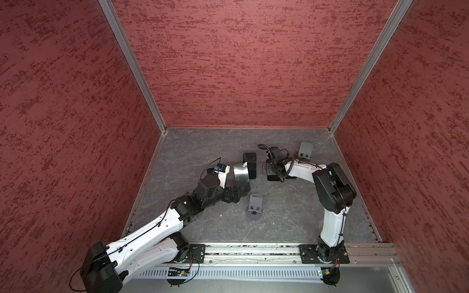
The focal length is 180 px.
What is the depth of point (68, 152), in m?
0.578
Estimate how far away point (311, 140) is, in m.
1.177
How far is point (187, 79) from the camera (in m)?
0.980
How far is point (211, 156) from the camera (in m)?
1.087
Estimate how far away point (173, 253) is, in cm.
61.5
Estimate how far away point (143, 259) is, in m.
0.527
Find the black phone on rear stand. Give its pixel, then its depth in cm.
(251, 158), 94.0 cm
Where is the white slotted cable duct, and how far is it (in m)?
(158, 274), 0.716 m
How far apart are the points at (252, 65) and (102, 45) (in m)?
0.651
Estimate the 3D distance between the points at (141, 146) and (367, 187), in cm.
126.0
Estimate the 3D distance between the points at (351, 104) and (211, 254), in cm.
111.8
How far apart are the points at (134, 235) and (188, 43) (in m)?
0.805
